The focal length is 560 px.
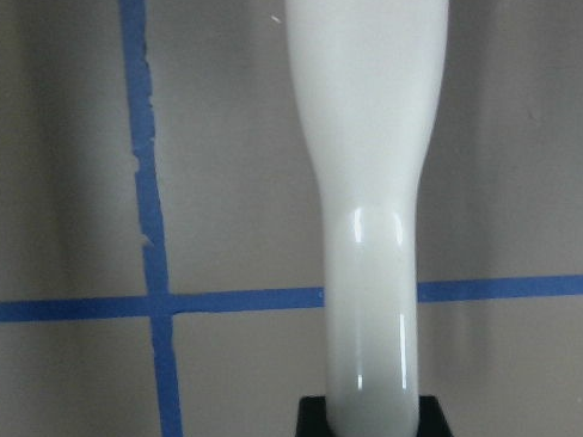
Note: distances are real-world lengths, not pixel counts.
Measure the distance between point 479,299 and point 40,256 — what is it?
0.642 ft

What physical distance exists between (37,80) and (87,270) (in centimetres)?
8.0

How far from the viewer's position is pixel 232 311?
251mm

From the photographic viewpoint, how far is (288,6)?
14.6cm

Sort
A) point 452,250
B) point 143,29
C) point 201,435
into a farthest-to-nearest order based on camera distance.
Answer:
point 201,435
point 452,250
point 143,29

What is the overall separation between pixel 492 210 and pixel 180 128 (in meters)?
0.14

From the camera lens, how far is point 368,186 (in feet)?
0.45

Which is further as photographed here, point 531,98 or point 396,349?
point 531,98

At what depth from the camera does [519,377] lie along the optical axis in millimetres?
261

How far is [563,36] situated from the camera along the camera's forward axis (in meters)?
0.23

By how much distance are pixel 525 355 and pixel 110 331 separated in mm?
193

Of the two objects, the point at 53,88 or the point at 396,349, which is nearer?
the point at 396,349

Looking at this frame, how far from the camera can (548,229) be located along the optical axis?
24.4 centimetres

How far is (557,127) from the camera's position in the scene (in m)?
0.23

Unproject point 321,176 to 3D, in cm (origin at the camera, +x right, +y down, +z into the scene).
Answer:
(0.8, -1.1, 14.4)

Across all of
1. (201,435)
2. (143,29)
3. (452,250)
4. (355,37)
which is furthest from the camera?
(201,435)

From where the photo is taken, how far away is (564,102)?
23.1cm

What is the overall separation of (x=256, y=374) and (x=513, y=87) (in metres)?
0.17

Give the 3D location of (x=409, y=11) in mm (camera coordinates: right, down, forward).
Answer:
(28, -50, 134)

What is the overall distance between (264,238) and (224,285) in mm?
29

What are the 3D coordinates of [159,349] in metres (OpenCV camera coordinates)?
(-0.060, 0.059, 0.255)

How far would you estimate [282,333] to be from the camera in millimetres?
254
